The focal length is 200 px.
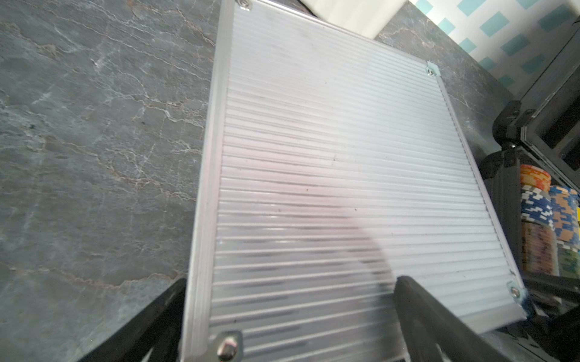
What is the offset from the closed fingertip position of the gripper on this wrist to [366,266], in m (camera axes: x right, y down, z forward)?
(0.035, -0.010, 0.002)

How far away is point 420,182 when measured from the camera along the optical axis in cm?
13.0

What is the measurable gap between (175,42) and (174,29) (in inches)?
0.48

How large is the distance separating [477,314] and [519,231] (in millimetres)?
169

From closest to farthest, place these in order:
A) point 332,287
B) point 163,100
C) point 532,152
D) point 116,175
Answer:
point 332,287 → point 116,175 → point 163,100 → point 532,152

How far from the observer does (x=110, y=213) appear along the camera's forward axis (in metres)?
0.133

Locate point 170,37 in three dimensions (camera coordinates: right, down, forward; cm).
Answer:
(-10.8, -11.5, 17.9)

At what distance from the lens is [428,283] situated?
107 millimetres

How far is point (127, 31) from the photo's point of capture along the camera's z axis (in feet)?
0.548

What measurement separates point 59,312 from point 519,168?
0.435m

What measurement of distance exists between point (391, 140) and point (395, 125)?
1.4 cm

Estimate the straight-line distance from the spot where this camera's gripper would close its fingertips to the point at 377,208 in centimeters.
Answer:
5.9

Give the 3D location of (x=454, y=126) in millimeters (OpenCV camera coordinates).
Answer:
(131, -38, 164)

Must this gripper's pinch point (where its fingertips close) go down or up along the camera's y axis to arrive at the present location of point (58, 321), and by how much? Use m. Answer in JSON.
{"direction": "down", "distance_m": 0.026}

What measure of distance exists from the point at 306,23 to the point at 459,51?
39.5 cm

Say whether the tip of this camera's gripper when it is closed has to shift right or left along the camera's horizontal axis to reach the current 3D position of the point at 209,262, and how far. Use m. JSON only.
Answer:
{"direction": "left", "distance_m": 0.031}

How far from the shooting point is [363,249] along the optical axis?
0.099m

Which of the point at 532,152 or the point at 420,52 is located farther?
the point at 420,52

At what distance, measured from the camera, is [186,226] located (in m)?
0.147

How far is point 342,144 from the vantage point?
0.382ft

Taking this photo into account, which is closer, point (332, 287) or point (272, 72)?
point (332, 287)

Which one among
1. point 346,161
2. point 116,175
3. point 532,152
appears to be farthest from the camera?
point 532,152

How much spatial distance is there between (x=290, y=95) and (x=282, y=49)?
33 millimetres

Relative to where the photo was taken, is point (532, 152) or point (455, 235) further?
point (532, 152)

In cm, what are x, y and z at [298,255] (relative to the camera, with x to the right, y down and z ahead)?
(0.2, 3.2, 8.7)

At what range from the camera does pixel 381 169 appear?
121 millimetres

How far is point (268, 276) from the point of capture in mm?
80
